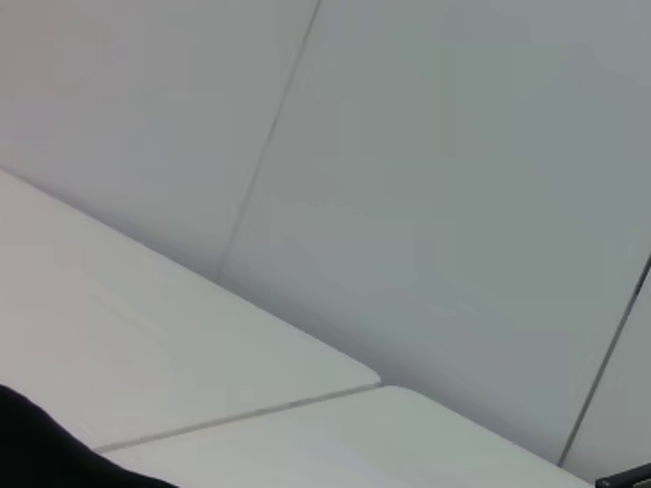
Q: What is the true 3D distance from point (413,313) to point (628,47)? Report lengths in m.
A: 0.305 meters
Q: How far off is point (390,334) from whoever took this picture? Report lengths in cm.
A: 102.4 centimeters
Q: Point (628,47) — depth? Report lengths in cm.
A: 92.1 centimeters
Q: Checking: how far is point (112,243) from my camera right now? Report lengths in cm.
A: 107.6 centimeters
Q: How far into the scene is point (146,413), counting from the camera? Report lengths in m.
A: 0.709 meters
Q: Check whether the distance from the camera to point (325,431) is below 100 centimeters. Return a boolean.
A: true
